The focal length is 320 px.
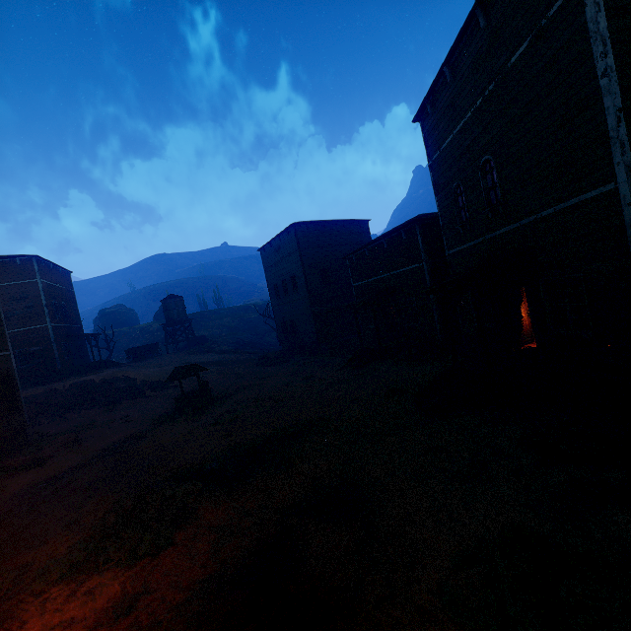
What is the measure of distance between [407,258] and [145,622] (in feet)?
53.3

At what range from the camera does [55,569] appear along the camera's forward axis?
19.7 ft

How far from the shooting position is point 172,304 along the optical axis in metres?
36.6

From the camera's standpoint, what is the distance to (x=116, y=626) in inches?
182

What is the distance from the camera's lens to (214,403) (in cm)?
1694

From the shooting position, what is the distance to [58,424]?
2052cm

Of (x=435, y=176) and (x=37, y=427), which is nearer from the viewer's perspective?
(x=435, y=176)

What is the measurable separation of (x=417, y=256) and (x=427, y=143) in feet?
16.8

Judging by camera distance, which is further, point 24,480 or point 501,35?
point 24,480

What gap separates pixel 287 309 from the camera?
3009 cm

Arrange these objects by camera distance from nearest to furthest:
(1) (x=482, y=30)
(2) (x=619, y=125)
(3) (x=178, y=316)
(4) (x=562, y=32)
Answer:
(2) (x=619, y=125) < (4) (x=562, y=32) < (1) (x=482, y=30) < (3) (x=178, y=316)

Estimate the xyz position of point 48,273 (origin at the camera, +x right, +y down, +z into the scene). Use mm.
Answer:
(-24976, -3924, 29547)

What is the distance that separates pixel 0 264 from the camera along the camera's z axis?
26.6m

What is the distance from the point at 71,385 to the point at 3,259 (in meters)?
13.2

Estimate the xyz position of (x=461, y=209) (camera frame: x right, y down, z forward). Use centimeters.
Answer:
(575, -416, 1239)

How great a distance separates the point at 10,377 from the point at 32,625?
15.7 metres

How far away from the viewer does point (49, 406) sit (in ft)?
72.5

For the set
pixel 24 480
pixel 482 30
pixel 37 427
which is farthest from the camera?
pixel 37 427

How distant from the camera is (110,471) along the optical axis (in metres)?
10.6

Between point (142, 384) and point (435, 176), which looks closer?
point (435, 176)

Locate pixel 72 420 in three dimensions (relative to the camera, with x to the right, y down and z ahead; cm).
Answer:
(-1606, 694, 2084)

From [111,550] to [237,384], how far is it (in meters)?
15.5

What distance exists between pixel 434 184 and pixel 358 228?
52.0 ft
